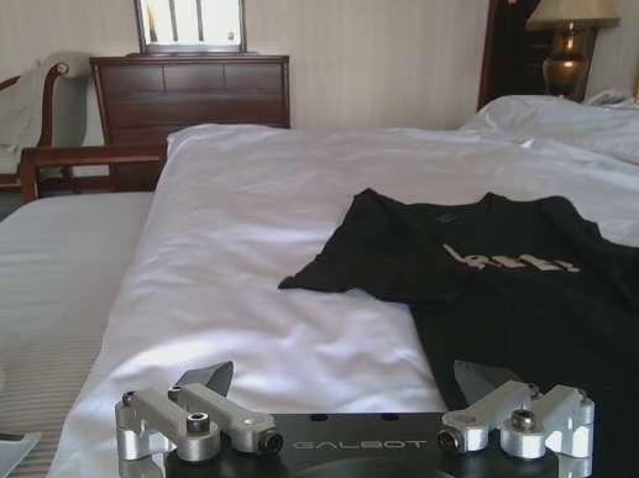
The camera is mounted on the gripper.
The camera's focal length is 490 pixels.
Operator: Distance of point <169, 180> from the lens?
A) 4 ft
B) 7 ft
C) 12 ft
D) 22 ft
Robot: A) 4 ft
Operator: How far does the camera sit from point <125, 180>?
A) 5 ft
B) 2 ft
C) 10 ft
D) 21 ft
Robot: C) 10 ft
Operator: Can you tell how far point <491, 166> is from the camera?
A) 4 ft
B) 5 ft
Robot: A) 4 ft
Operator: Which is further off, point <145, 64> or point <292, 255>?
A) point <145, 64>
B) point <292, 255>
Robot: A) point <145, 64>
